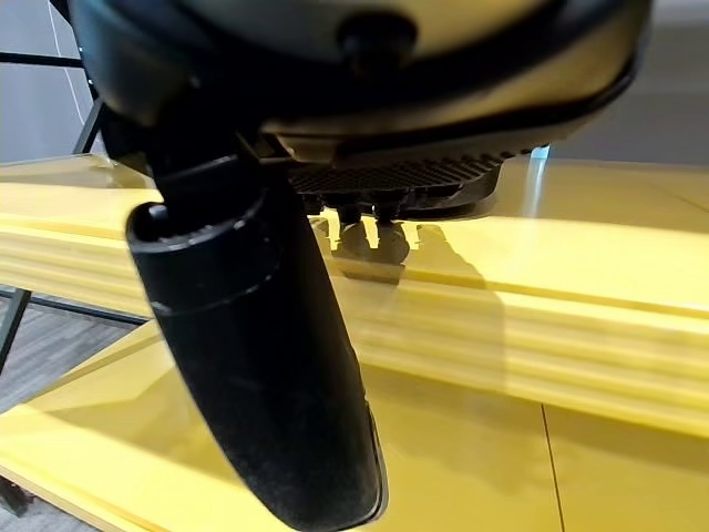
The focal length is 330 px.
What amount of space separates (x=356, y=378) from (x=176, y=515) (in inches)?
18.36

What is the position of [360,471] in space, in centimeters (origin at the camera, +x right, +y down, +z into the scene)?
(0.2, 5.1, 8.7)

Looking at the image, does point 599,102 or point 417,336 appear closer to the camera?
point 599,102

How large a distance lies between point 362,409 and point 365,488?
0.90 inches

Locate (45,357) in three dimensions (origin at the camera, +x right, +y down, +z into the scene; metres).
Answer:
(-0.943, 0.246, 1.017)

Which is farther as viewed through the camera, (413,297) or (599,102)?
(413,297)

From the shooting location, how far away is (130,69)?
4.9cm

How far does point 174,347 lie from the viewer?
0.210 ft

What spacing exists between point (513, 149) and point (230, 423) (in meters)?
0.08

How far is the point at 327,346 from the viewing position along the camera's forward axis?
0.240 ft

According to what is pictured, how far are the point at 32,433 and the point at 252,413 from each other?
674 millimetres

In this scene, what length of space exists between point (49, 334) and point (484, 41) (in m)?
1.53

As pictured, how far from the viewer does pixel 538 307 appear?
0.380ft

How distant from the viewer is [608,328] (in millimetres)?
113

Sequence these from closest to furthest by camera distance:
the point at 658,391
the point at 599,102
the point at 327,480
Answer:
the point at 599,102
the point at 327,480
the point at 658,391

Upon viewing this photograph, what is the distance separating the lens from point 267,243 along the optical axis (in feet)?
0.20

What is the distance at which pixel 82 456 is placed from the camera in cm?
47.4

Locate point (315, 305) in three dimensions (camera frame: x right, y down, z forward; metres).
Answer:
(-0.008, 0.006, 0.070)

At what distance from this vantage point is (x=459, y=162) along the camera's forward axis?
0.07 metres

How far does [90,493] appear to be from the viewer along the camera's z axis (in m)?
0.43

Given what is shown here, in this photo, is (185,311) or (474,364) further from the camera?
(474,364)

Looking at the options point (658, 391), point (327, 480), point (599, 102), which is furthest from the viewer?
point (658, 391)

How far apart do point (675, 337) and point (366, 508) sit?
113 mm
